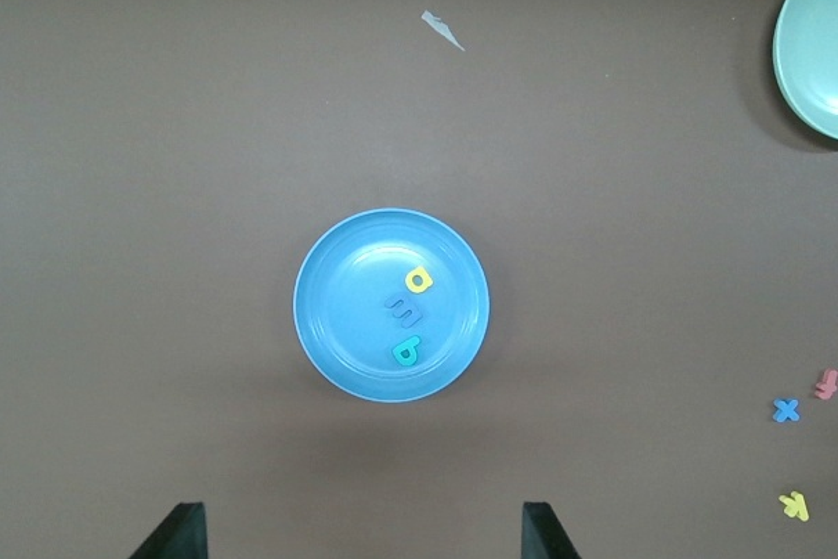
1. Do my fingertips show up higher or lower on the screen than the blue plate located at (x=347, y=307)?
lower
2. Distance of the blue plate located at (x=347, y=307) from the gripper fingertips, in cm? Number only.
40.1
